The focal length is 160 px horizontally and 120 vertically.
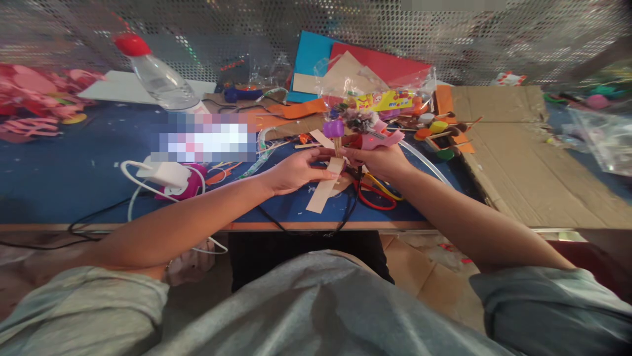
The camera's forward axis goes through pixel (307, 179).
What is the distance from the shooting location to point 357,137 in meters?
0.27

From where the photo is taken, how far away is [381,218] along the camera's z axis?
11.56 inches

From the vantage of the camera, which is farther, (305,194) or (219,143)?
(219,143)

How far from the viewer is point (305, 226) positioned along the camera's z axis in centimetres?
28.7

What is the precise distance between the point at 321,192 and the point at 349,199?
3.50 inches

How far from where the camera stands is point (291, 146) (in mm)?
383

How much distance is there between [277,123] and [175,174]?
0.27 m

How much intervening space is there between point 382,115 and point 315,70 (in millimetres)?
216

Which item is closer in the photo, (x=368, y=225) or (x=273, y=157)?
(x=368, y=225)

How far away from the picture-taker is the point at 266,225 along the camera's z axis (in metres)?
0.28

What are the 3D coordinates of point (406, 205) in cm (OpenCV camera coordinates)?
(19.3, 6.6, 30.4)

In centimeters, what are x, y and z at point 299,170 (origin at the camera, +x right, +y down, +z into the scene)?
(-1.1, -1.7, 23.0)

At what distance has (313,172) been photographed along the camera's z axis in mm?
235

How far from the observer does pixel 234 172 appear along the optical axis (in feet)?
1.12

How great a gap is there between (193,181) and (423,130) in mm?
539

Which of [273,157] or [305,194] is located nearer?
[305,194]

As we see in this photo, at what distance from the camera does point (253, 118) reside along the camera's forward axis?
37.7 centimetres

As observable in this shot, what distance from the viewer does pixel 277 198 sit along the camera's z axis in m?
0.31

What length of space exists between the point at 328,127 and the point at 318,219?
0.682 ft

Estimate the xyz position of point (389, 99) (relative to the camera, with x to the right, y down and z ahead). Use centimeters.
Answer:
(20.5, -26.1, 38.5)

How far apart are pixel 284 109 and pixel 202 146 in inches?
9.19
